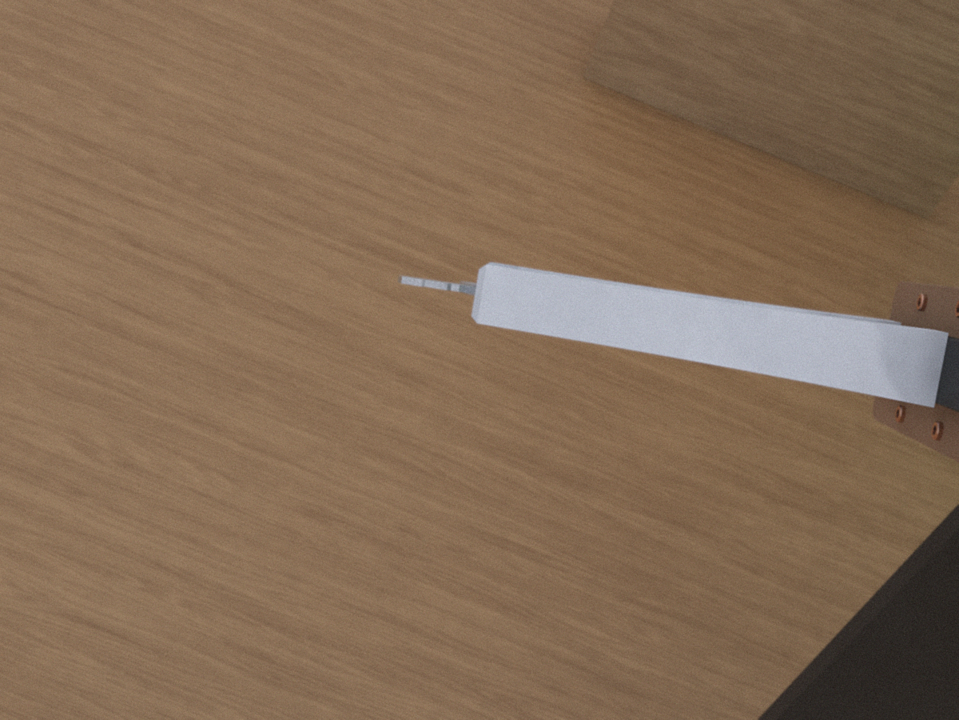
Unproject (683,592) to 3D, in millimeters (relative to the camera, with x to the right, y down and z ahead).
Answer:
(258, 293, 1692)

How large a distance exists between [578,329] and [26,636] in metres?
1.231

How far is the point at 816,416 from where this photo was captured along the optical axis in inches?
77.28

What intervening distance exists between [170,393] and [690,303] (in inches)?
55.59

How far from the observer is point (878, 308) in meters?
2.164

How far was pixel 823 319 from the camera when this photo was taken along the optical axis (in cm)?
33.6

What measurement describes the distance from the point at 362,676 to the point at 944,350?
1241 millimetres

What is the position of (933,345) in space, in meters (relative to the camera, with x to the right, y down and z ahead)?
(0.113, -0.004, 0.334)

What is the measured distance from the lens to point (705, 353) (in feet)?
1.111

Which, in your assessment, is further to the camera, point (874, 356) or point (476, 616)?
point (476, 616)

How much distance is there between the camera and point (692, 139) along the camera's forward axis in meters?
2.328

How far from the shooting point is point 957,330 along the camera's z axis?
345 mm

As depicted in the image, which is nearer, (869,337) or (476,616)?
(869,337)

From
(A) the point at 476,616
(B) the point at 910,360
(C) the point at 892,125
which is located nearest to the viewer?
(B) the point at 910,360

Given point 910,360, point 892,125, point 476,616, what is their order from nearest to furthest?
point 910,360, point 476,616, point 892,125

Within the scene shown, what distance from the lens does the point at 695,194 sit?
7.317 ft

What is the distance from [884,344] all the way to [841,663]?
1.998ft

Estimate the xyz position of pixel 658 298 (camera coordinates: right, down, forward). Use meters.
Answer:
(0.045, -0.016, 0.338)

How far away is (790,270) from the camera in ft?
7.107

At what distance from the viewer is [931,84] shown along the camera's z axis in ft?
7.159

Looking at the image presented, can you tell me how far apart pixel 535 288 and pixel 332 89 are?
1.876 meters

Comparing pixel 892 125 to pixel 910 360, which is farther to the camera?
pixel 892 125

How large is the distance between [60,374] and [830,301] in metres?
1.191
